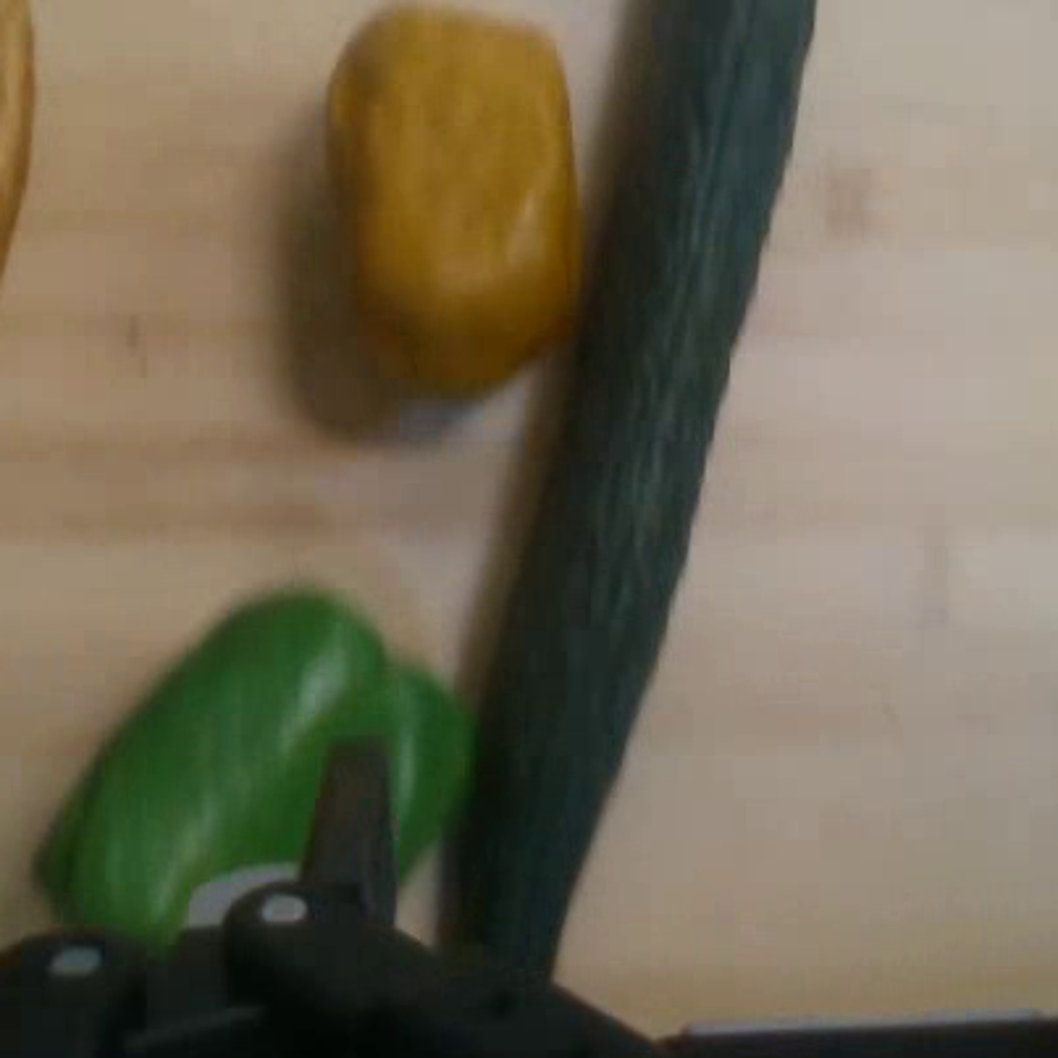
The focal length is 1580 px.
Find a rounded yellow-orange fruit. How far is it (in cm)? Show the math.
Position in the image: (450, 98)
Edge pixels: (439, 10), (473, 389)
Span in pixels = √((473 − 439)² + (389 − 10)²) = 381 px
Physical span ≈ 8.8 cm
Distance = focal length × physical span / span in pixels = 1580 × 8.8 / 381 = 36.5 cm
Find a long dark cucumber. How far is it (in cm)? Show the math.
Position in the image: (578, 647)
Edge pixels: (568, 397), (713, 432)
Span in pixels = √((713 − 568)² + (432 − 397)²) = 149 px
Physical span ≈ 3.5 cm
Distance = focal length × physical span / span in pixels = 1580 × 3.5 / 149 = 37.1 cm
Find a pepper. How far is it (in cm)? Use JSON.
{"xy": [198, 794], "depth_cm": 31.5}
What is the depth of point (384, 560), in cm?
37.5
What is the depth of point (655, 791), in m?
0.37
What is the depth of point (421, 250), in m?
0.34
